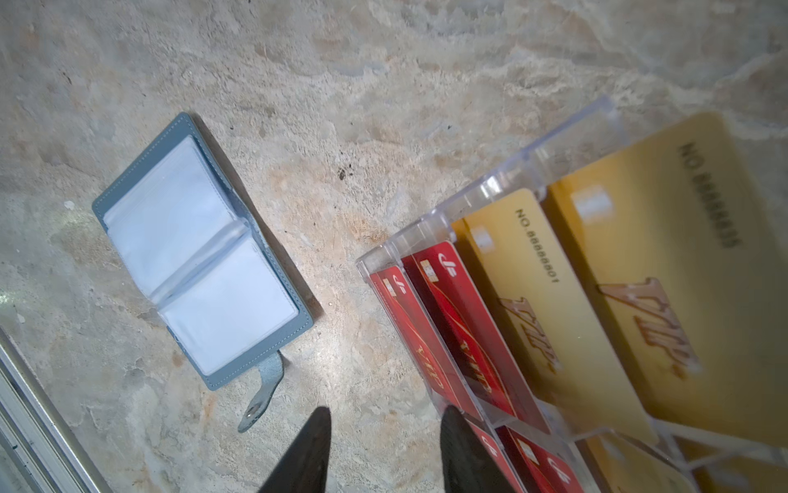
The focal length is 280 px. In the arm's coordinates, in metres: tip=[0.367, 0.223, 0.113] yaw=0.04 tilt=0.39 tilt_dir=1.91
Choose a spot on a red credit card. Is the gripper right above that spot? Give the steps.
Red credit card: pixel (422, 331)
Going straight down, the gripper lands at: (393, 329)
Gap right in the image ≈ 0.018 m
Gap up in the image ≈ 0.012 m
Image right, in the arm's axes = (cos(yaw), sin(yaw)) = (cos(0.04), sin(0.04)) = (0.999, 0.040)
Image up, in the arm's axes = (-sin(yaw), cos(yaw)) = (-0.040, 0.999)
Move = gap right · image right + gap up · image up = 0.018 · (0.999, 0.040) + 0.012 · (-0.040, 0.999) = (0.018, 0.013) m
Target = tip + move = (0.367, 0.223) + (0.018, 0.013) = (0.385, 0.236) m
Distance to move = √(0.018² + 0.013²) = 0.022 m
Lined up (within 0.02 m)? 0.022 ≥ 0.02, so no
